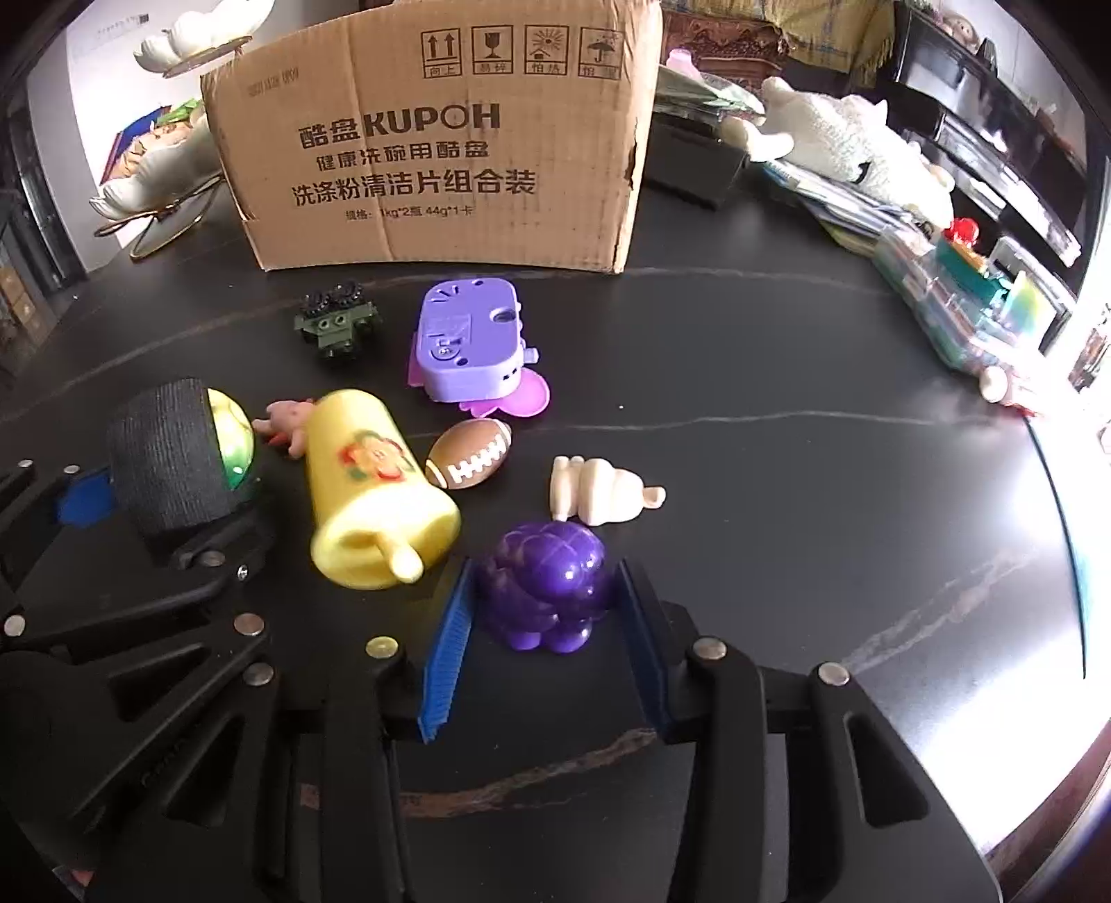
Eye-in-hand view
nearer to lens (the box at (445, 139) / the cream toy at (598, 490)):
The cream toy
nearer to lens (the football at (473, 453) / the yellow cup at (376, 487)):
The yellow cup
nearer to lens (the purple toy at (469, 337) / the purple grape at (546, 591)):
The purple grape
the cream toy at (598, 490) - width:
1.9 centimeters
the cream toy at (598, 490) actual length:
3.6 centimeters
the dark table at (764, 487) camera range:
14.9 centimeters
